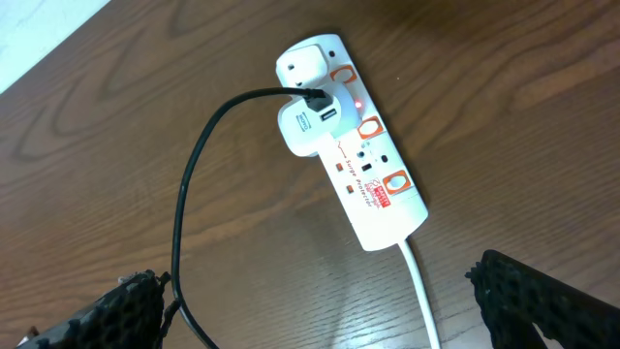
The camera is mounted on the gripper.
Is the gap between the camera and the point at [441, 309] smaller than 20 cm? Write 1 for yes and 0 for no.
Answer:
0
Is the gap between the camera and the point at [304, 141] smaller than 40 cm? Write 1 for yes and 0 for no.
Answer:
1
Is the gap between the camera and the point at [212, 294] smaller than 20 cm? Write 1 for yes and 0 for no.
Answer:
0
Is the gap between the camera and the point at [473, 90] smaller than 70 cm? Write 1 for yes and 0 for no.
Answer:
1
